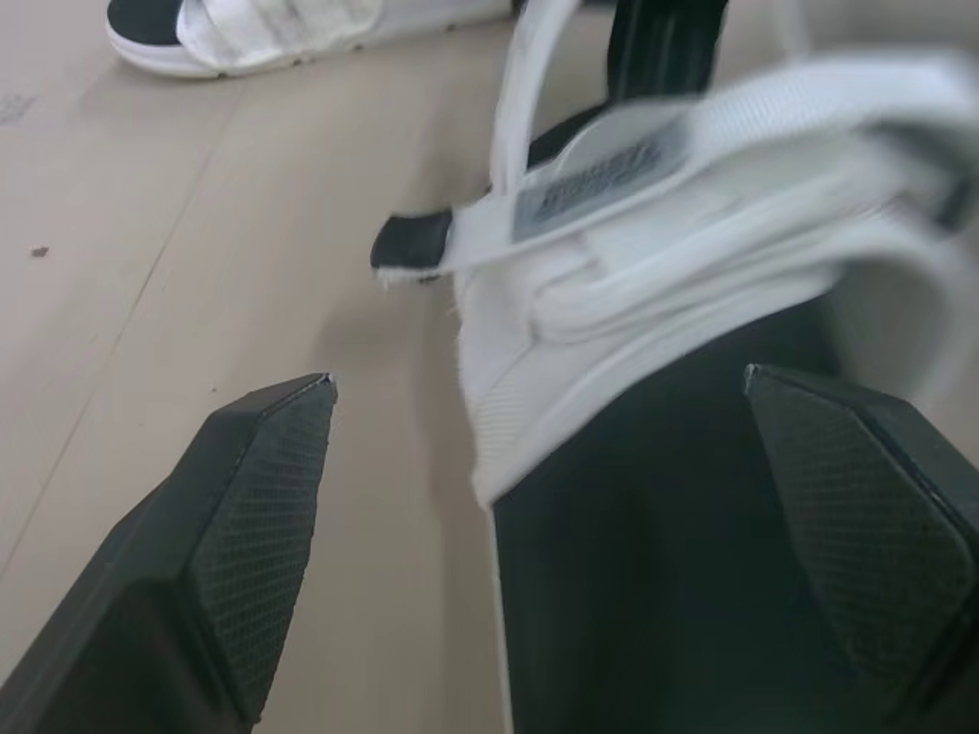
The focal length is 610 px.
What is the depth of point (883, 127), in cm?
9.4
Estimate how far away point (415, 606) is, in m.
0.129
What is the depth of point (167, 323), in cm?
20.9
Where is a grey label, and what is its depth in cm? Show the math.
Position in the image: (552, 205)
Endpoints: (514, 221), (685, 142)
Apparent span = √((685 − 514)² + (221 − 142)²) = 188 px
Physical span ≈ 3.4 cm
Depth = focal length × physical span / apparent span = 610 × 3.4 / 188 = 11.0 cm
